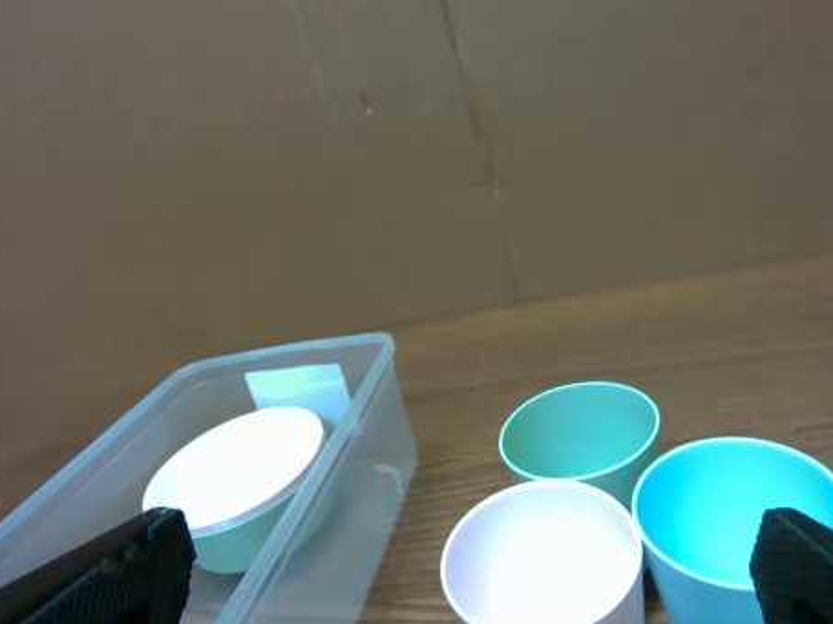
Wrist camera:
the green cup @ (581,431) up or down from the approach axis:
Down.
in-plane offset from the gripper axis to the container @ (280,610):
3 in left / 6 in down.
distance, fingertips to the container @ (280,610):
8 in.
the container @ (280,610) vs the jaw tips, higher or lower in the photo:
Lower.
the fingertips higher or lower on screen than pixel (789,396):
Lower.
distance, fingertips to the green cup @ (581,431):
9 in.
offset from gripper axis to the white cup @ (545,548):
1 in right / 4 in down.
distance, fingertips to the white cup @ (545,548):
6 in.
